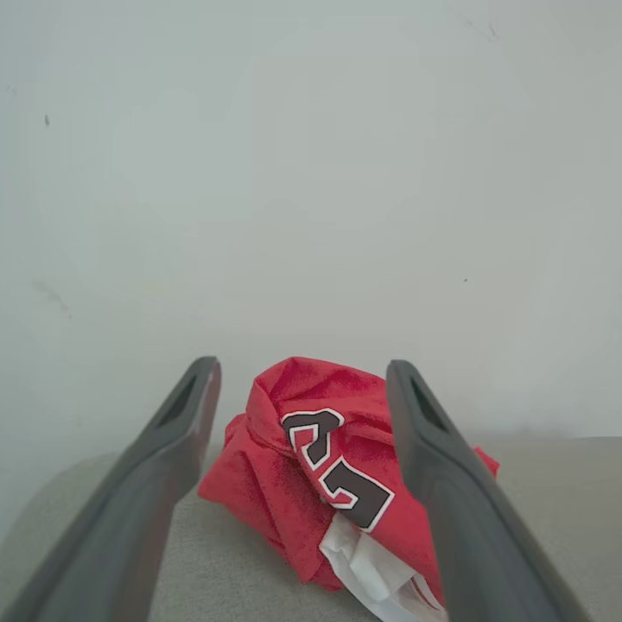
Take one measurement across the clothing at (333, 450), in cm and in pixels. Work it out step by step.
Actual size ≈ 14.5 cm
Endpoints: (315, 582), (345, 366)
Apparent size = √((345 − 315)² + (582 − 366)²) = 218 px
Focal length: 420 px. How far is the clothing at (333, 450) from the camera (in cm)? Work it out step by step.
Depth = focal length × actual size / apparent size = 420 × 14.5 / 218 = 27.9 cm
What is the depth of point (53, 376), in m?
0.462
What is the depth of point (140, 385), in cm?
50.6
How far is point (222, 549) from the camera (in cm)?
29.5
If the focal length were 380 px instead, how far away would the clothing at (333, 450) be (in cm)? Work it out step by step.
Depth = focal length × actual size / apparent size = 380 × 14.5 / 218 = 25.3 cm
